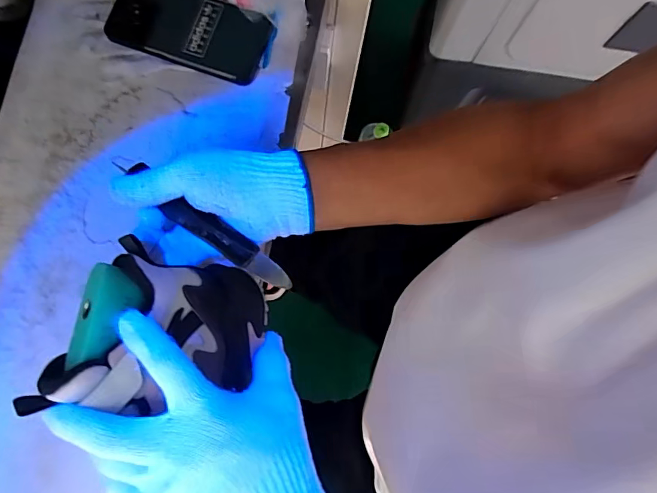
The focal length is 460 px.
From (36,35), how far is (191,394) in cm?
43.6

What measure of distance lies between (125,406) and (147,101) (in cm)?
31.2

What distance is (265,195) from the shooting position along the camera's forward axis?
356mm

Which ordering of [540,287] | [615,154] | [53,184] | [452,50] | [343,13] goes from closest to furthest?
[540,287] < [615,154] < [53,184] < [343,13] < [452,50]

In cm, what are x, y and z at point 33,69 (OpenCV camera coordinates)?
(-31.2, -18.7, 44.9)

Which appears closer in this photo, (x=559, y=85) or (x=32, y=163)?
(x=32, y=163)

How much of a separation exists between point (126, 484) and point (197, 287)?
138 millimetres

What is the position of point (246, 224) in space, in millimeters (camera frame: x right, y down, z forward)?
(-67, -18, 363)

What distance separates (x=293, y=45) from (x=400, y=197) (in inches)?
8.16

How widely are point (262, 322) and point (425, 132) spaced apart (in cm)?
21.0

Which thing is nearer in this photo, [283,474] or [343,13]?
[283,474]

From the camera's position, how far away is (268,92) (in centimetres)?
46.5

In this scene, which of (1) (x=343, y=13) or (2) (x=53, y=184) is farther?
(1) (x=343, y=13)

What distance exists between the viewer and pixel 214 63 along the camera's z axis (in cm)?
45.1

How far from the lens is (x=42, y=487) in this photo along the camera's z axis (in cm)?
37.0

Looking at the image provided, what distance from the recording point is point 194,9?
0.46 m

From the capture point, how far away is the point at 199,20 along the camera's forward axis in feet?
1.51

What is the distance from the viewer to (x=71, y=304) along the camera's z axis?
0.41m

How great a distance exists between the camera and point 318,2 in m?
0.56

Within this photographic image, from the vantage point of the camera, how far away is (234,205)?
0.35 meters

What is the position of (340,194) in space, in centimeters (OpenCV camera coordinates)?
(0.8, -4.3, 37.6)

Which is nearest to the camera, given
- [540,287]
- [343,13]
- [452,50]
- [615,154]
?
[540,287]

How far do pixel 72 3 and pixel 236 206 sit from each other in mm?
332
